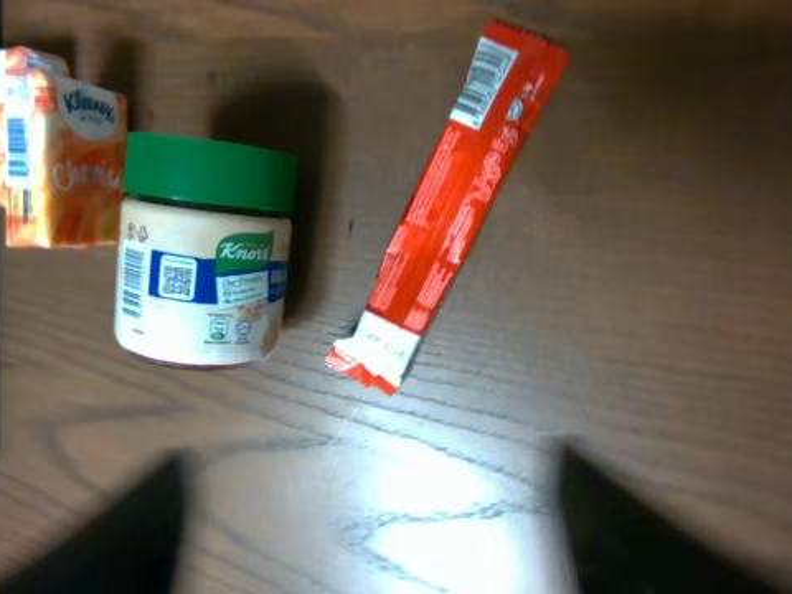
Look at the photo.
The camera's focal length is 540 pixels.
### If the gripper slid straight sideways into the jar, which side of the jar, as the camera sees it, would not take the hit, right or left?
Left

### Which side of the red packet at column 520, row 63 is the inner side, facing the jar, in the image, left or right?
Left

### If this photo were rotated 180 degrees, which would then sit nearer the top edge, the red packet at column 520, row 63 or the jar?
The jar

